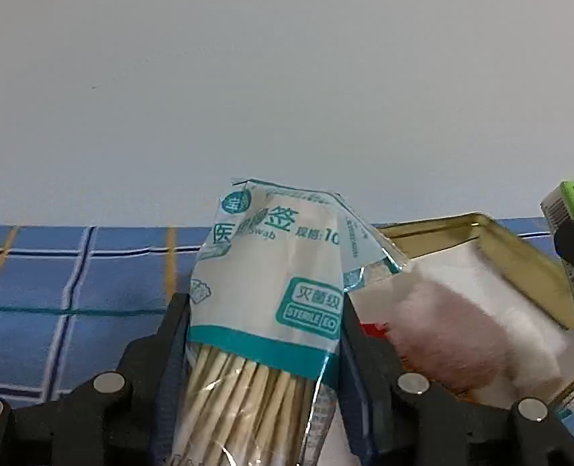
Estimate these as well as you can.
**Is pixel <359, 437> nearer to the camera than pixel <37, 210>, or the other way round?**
Pixel <359, 437>

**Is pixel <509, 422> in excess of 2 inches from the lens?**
Yep

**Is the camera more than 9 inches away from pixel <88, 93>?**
Yep

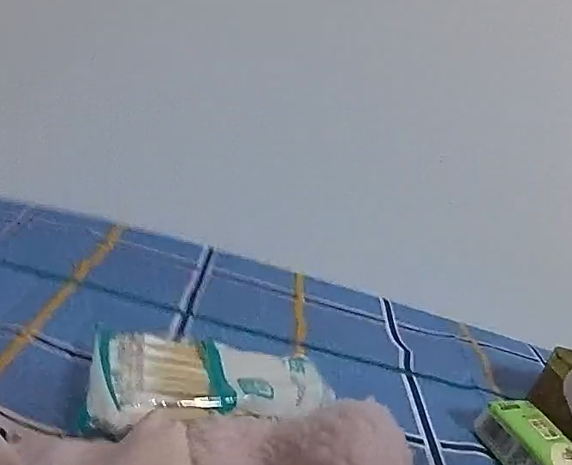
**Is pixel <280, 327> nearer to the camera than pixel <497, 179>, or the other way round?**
Pixel <280, 327>

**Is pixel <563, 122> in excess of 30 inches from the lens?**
Nope

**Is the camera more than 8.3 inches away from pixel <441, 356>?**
Yep

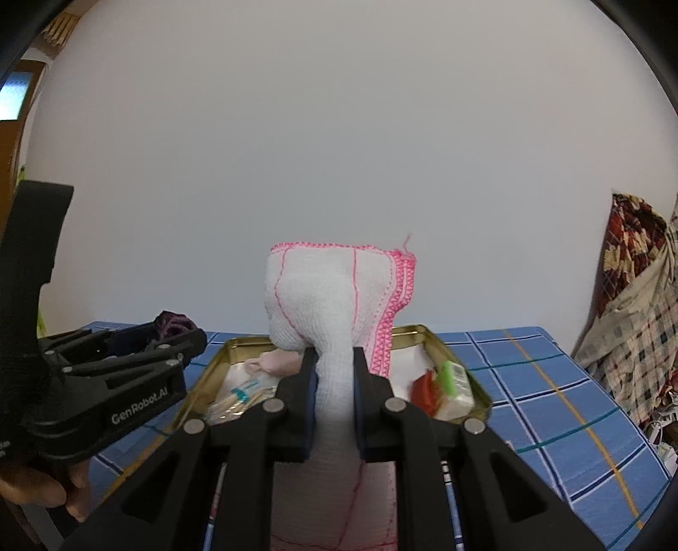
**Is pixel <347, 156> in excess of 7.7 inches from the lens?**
Yep

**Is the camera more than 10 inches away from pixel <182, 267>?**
Yep

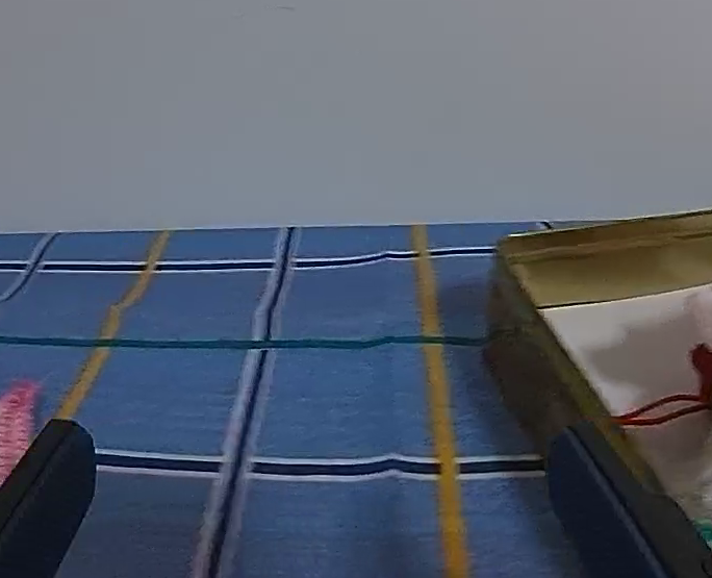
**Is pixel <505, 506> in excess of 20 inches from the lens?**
Nope

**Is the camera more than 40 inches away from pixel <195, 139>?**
Nope

